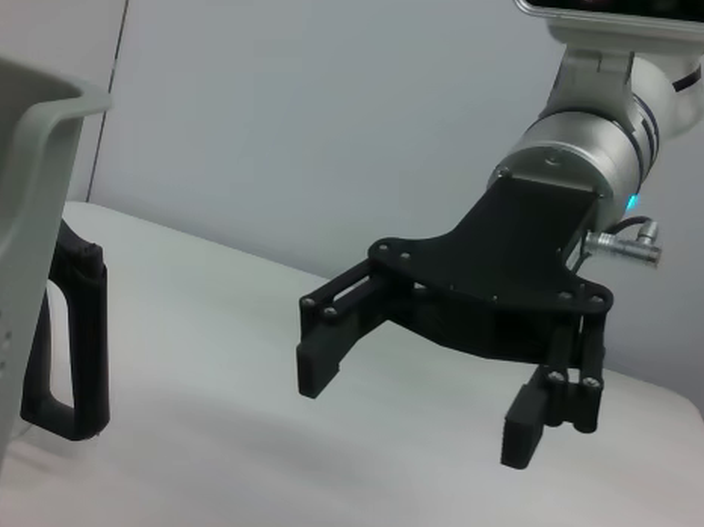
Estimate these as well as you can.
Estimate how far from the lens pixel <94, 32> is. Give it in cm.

~79.5cm

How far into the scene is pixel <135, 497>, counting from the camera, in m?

~0.423m

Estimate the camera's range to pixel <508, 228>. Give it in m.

~0.370m

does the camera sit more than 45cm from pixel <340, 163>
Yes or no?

yes

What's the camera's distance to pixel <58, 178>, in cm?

~26.7cm

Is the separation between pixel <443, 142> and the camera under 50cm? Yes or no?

no

